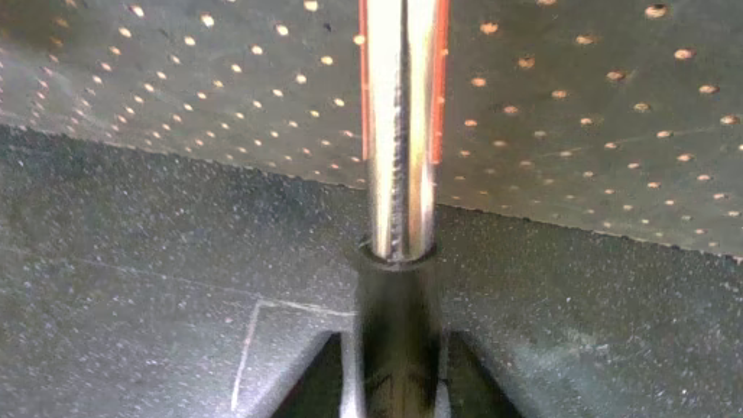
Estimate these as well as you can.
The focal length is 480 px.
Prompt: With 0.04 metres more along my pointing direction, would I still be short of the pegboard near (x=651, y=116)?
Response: Yes.

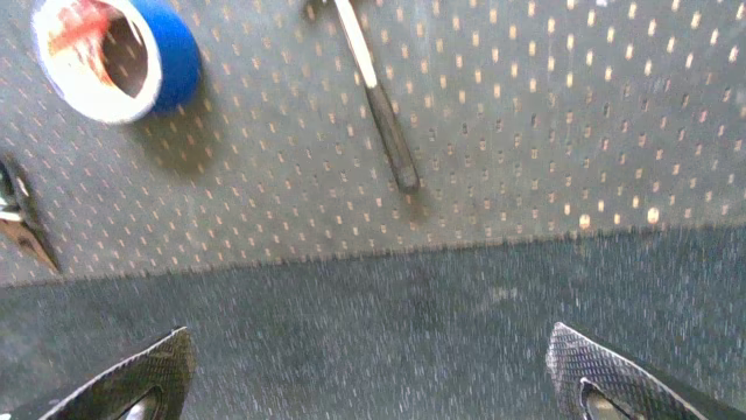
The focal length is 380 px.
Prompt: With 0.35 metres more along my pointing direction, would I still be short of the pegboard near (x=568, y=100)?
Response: No.

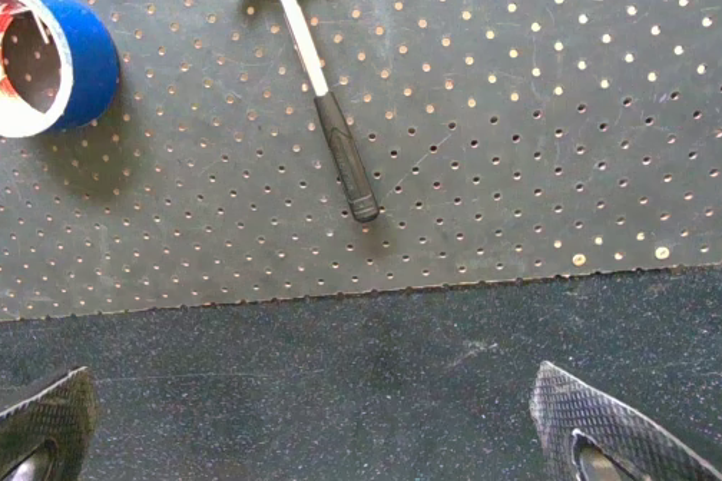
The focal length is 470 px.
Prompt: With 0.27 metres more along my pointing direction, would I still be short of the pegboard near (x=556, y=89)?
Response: No.

